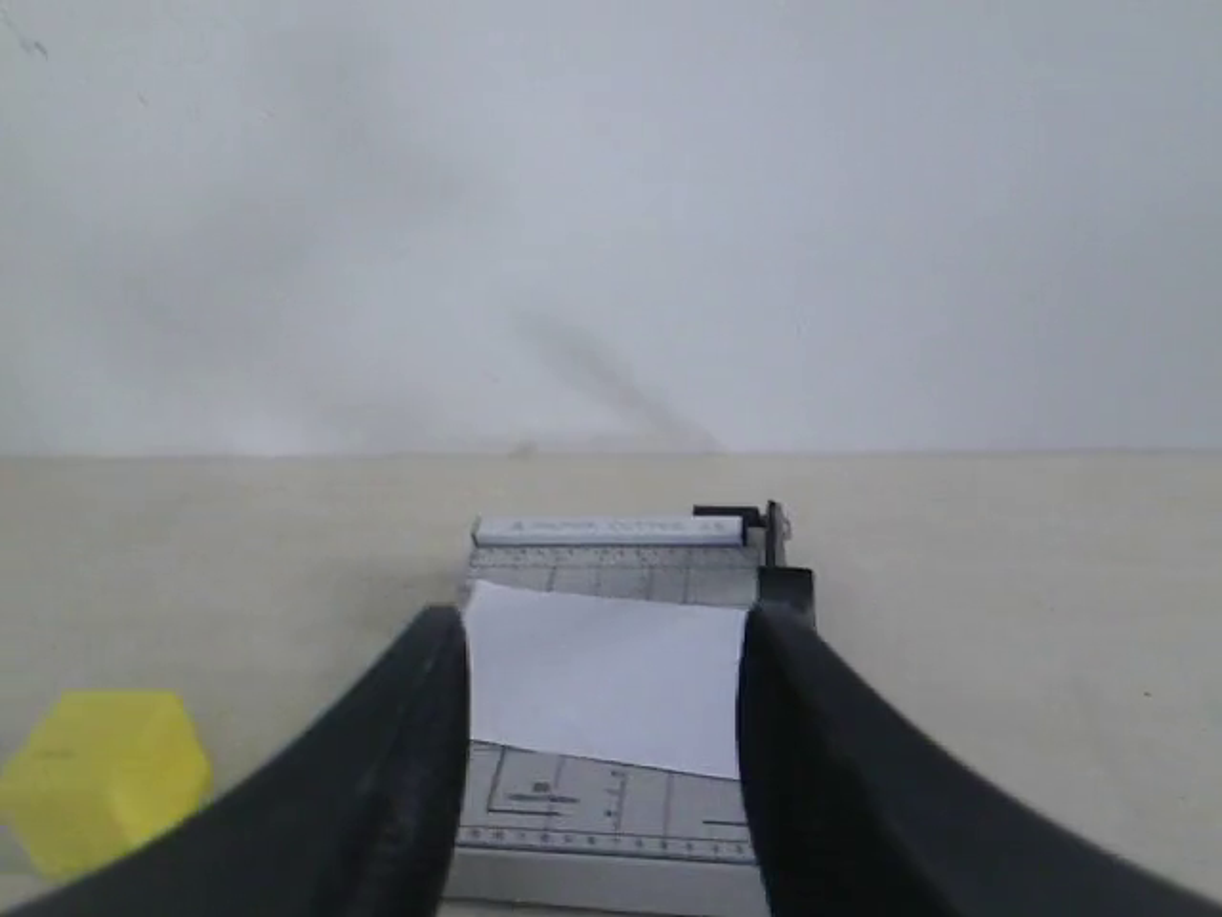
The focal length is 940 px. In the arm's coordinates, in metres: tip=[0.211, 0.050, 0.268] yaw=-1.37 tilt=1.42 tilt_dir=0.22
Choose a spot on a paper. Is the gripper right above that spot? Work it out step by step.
Paper: pixel (613, 679)
Going straight down, the gripper lands: below the image
Offset right in the image ≈ -0.026 m
Offset up in the image ≈ 0.262 m
Image right, in the arm's axes = (cos(yaw), sin(yaw)) = (cos(-1.37), sin(-1.37)) = (0.199, -0.980)
Image up, in the arm's axes = (-sin(yaw), cos(yaw)) = (0.980, 0.199)
Move = offset right × image right + offset up × image up = -0.026 × (0.199, -0.980) + 0.262 × (0.980, 0.199) = (0.252, 0.078) m
New position = tip + move = (0.211, 0.050) + (0.252, 0.078) = (0.463, 0.128) m
Length of the move = √(0.252² + 0.078²) = 0.264 m
Lined up (within 0.02 m)? 0.264 ≥ 0.02, so no
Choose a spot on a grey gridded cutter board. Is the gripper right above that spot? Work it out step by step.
Grey gridded cutter board: pixel (562, 831)
Going straight down, the gripper lands: below the image
Offset right in the image ≈ -0.049 m
Offset up in the image ≈ 0.175 m
Image right, in the arm's axes = (cos(yaw), sin(yaw)) = (cos(-1.37), sin(-1.37)) = (0.199, -0.980)
Image up, in the arm's axes = (-sin(yaw), cos(yaw)) = (0.980, 0.199)
Move = offset right × image right + offset up × image up = -0.049 × (0.199, -0.980) + 0.175 × (0.980, 0.199) = (0.162, 0.083) m
New position = tip + move = (0.211, 0.050) + (0.162, 0.083) = (0.373, 0.133) m
Length of the move = √(0.162² + 0.083²) = 0.182 m
Lined up (within 0.02 m)? 0.182 ≥ 0.02, so no
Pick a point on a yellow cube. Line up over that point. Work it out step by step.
Yellow cube: pixel (111, 768)
Going straight down, the gripper lands: below the image
Offset right in the image ≈ -0.246 m
Offset up in the image ≈ 0.203 m
Image right, in the arm's axes = (cos(yaw), sin(yaw)) = (cos(-1.37), sin(-1.37)) = (0.199, -0.980)
Image up, in the arm's axes = (-sin(yaw), cos(yaw)) = (0.980, 0.199)
Move = offset right × image right + offset up × image up = -0.246 × (0.199, -0.980) + 0.203 × (0.980, 0.199) = (0.150, 0.281) m
New position = tip + move = (0.211, 0.050) + (0.150, 0.281) = (0.361, 0.331) m
Length of the move = √(0.150² + 0.281²) = 0.319 m
Lined up already (within 0.02 m)? 0.319 ≥ 0.02, so no
